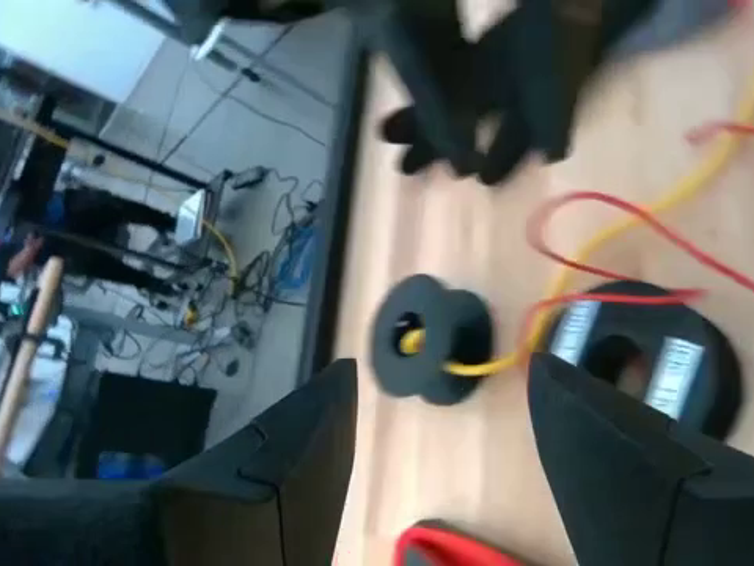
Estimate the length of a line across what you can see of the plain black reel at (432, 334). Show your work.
Physical size ≈ 5.8 cm
Edges: (409, 395), (450, 290)
Size in pixels = √((450 − 409)² + (395 − 290)²) = 113 px
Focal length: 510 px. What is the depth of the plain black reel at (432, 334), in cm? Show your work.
Distance from the camera = focal length × physical size ÷ size in pixels = 510 × 5.8 ÷ 113 = 26.2 cm
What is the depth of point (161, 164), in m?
2.708
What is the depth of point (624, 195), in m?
0.241
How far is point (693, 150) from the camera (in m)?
0.222
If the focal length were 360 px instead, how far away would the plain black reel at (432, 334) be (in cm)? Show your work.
Distance from the camera = focal length × physical size ÷ size in pixels = 360 × 5.8 ÷ 113 = 18.5 cm
